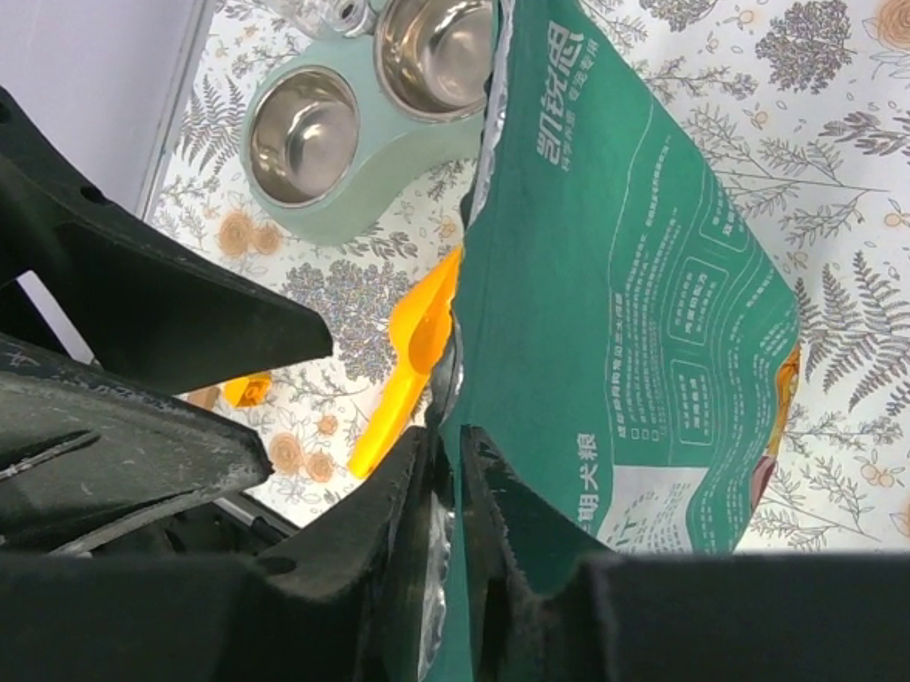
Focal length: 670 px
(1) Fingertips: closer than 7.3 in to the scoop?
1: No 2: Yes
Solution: 1
